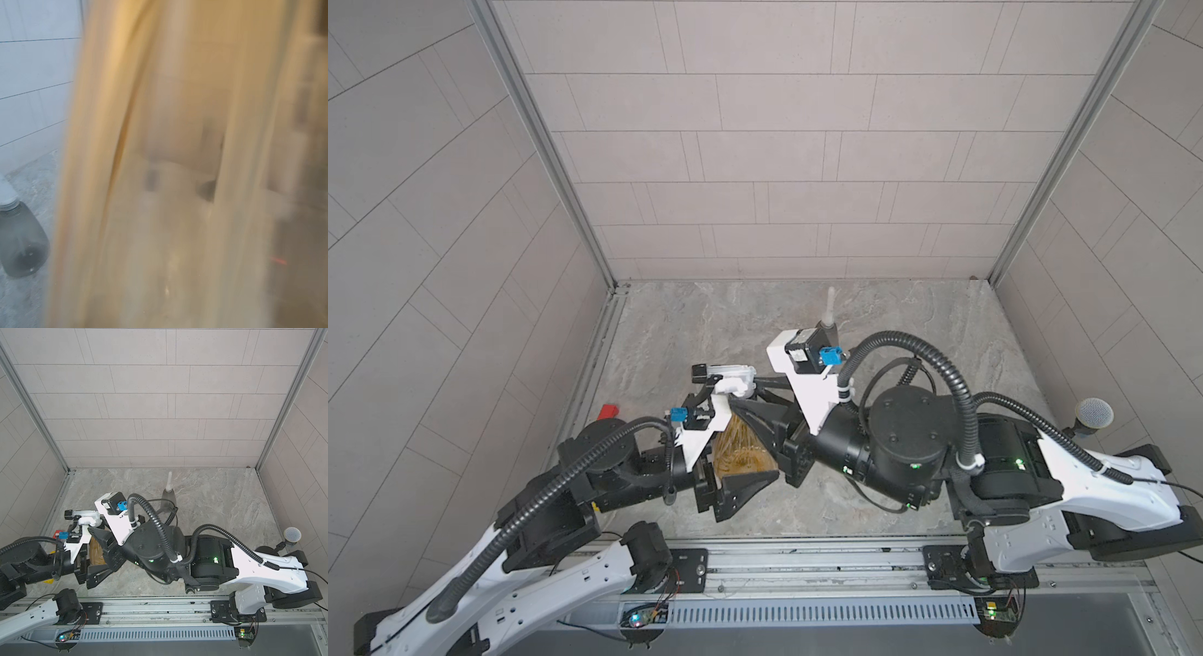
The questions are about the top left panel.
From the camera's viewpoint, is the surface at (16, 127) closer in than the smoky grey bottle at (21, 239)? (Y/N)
N
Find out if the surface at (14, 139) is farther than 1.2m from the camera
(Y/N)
N
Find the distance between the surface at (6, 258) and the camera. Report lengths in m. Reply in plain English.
It's 0.516m away.
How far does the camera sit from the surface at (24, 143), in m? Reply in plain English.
0.791m or so.
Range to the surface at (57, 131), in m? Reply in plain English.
Its depth is about 0.875m.
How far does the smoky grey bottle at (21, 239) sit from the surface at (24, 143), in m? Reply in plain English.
I get 0.368m.
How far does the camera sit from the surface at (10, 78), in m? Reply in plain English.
Depth: 0.693m.
